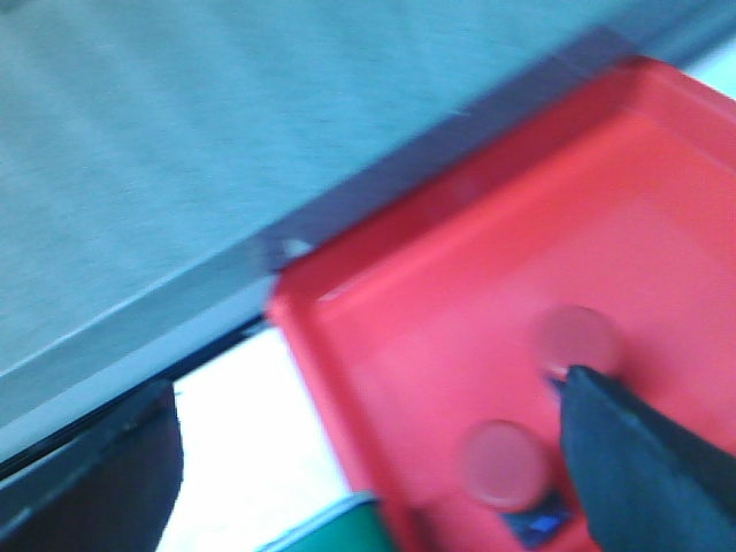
the depth at the surface at x=77, y=312?
a. 35.4 cm
b. 73.0 cm
a.
the depth at the surface at x=637, y=469?
a. 15.4 cm
b. 8.7 cm
b.
the depth at the surface at x=334, y=58?
a. 27.7 cm
b. 18.1 cm
c. 42.4 cm
c.
the depth at the surface at x=546, y=177?
a. 108.2 cm
b. 24.5 cm
c. 40.2 cm
d. 65.9 cm
c.
the depth at the surface at x=538, y=327?
a. 57.5 cm
b. 26.7 cm
b.
the depth at the surface at x=330, y=115?
a. 38.5 cm
b. 23.4 cm
c. 14.2 cm
d. 8.6 cm
a.
Tell me the distance from the viewpoint to the surface at x=286, y=192.
a. 21.0 cm
b. 59.9 cm
c. 35.5 cm
d. 12.4 cm
c.
